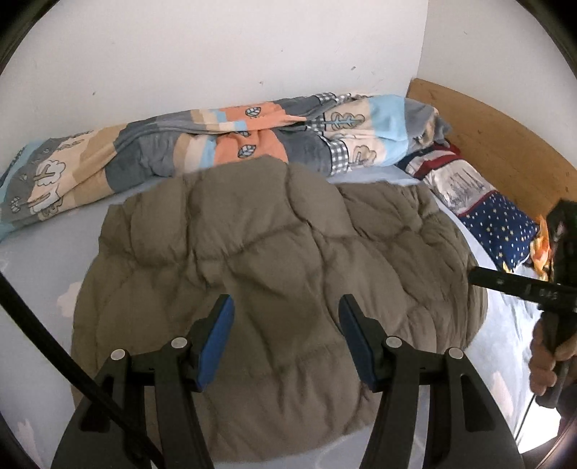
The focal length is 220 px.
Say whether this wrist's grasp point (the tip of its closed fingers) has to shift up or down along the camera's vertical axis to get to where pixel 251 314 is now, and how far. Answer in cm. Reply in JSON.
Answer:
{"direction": "down", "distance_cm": 2.3}

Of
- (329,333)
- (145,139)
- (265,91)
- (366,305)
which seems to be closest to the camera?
(329,333)

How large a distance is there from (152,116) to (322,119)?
682mm

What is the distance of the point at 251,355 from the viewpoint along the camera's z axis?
148 millimetres

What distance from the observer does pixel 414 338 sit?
175 millimetres

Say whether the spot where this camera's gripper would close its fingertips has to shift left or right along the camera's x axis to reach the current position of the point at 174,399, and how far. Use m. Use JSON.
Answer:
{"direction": "left", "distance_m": 0.032}

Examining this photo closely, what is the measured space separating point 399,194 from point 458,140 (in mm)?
875

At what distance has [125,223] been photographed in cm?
19.3

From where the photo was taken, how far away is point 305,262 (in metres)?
0.194

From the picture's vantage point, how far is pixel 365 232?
24.9 cm

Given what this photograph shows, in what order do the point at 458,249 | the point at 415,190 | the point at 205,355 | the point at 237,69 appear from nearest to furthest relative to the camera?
1. the point at 205,355
2. the point at 458,249
3. the point at 415,190
4. the point at 237,69

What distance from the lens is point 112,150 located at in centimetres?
35.8

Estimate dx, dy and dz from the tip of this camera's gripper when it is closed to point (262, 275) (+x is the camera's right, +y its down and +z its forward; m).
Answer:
(-0.021, -0.006, 0.052)

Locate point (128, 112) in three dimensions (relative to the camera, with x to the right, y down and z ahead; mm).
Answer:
(-651, -524, 618)

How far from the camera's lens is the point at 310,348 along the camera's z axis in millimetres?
152

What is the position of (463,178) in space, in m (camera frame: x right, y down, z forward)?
(0.616, -0.220, 0.575)

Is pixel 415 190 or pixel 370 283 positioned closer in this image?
pixel 370 283

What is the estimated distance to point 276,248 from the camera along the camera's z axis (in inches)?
7.72

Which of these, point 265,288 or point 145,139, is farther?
point 145,139

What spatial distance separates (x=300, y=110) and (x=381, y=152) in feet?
0.874

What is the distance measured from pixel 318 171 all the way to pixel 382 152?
221 mm

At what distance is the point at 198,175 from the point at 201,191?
2.7cm

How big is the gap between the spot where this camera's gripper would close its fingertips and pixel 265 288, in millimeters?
50

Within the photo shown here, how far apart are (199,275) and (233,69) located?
34.57 inches

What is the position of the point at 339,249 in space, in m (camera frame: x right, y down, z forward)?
(0.051, 0.009, 0.213)

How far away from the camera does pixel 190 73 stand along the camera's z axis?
0.624 meters

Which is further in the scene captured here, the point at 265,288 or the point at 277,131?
the point at 277,131
